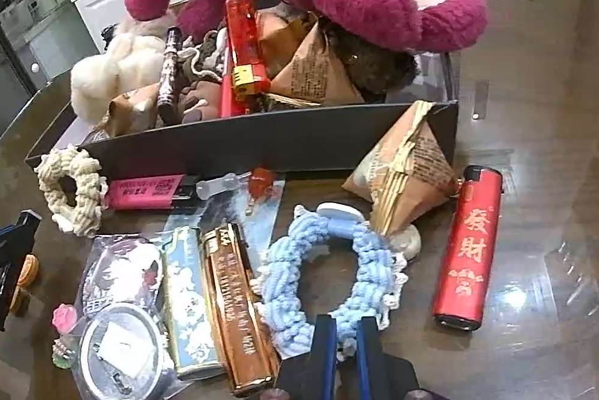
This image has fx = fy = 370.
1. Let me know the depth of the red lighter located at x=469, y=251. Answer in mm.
144
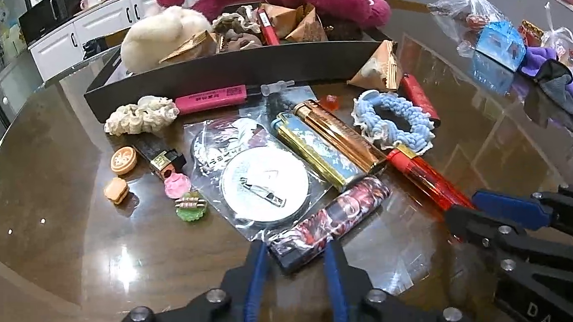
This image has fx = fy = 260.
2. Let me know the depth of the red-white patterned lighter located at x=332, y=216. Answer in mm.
135
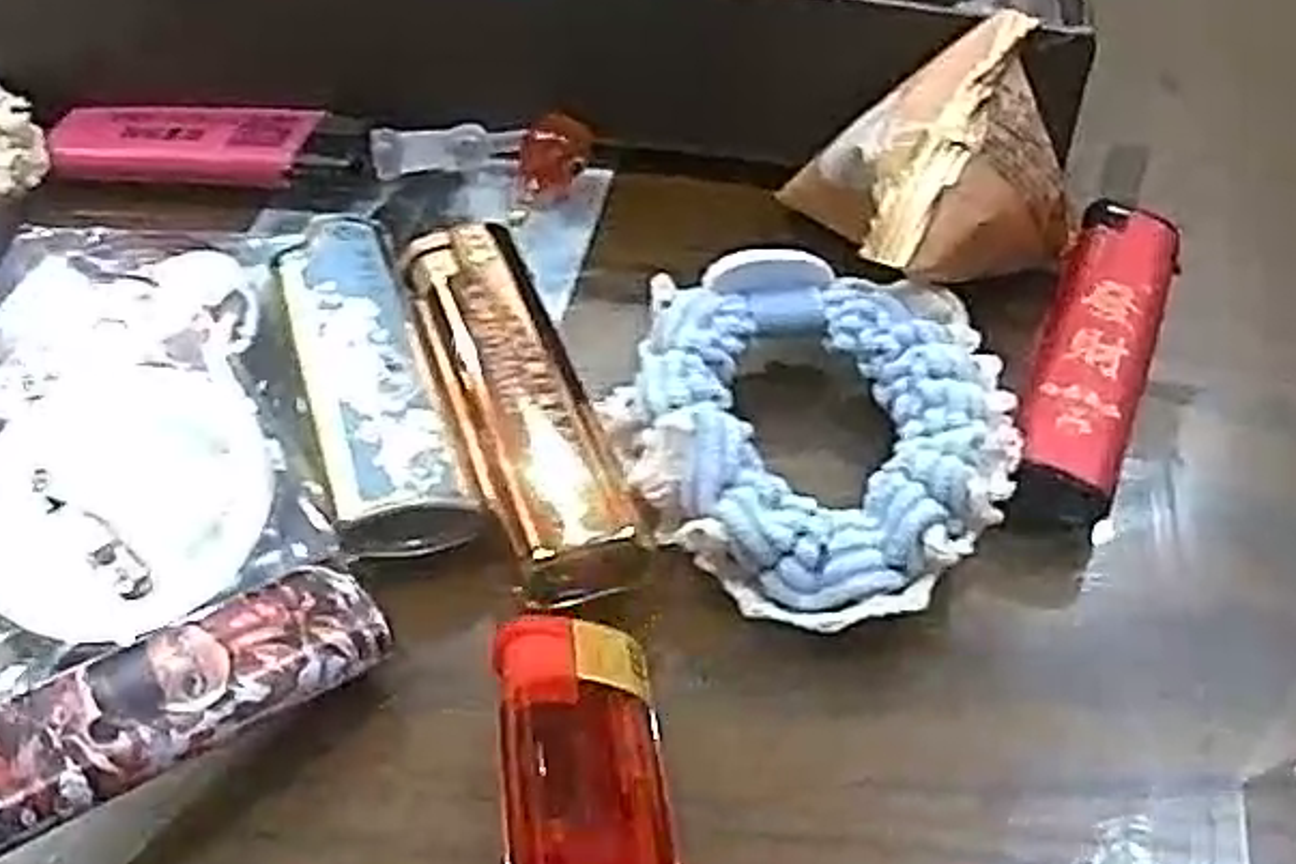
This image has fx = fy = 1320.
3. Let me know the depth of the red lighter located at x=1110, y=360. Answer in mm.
207
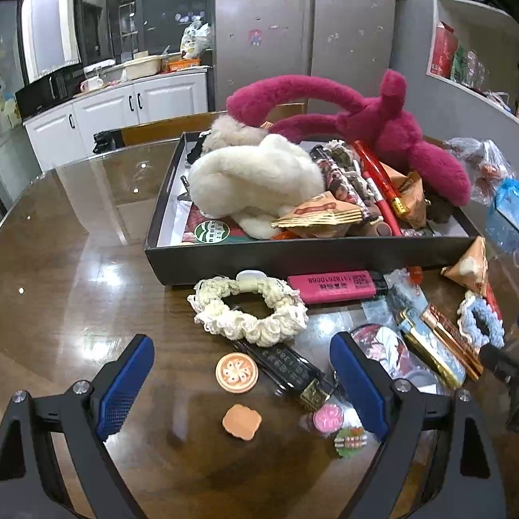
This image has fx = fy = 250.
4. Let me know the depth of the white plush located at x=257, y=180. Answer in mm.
153
